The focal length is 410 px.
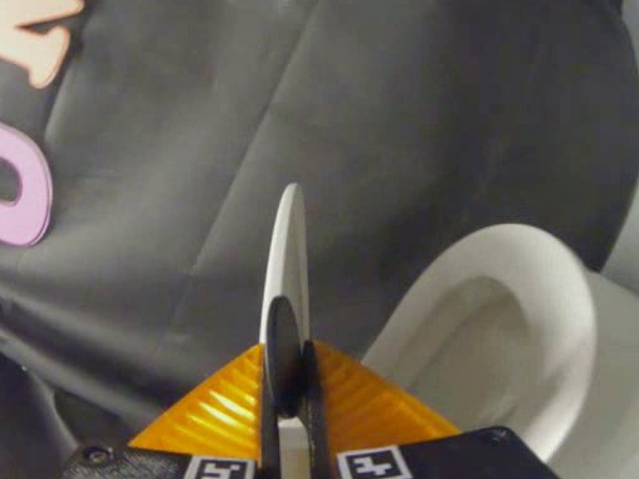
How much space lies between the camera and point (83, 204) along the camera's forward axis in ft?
1.910

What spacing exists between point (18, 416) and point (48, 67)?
708 mm

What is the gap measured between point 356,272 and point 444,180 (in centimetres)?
19.6

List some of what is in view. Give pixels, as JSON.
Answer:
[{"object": "toilet lid", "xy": [291, 255]}, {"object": "open bowl", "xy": [492, 331]}]

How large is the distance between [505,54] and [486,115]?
10.7cm

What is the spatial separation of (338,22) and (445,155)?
0.835 feet

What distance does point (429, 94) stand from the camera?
0.497 meters

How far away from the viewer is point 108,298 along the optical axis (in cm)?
64.0

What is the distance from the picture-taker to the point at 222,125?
523 millimetres

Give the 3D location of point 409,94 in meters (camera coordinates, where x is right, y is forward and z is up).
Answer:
(0.123, 0.498, 0.215)

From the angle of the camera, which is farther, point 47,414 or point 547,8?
point 47,414

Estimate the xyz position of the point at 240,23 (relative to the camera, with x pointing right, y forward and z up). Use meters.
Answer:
(-0.105, 0.470, 0.334)

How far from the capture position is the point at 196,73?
0.499m

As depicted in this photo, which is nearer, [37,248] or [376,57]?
[376,57]

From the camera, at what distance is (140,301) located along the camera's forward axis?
2.084ft

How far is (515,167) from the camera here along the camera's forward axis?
0.531 meters

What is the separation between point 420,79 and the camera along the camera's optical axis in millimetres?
489
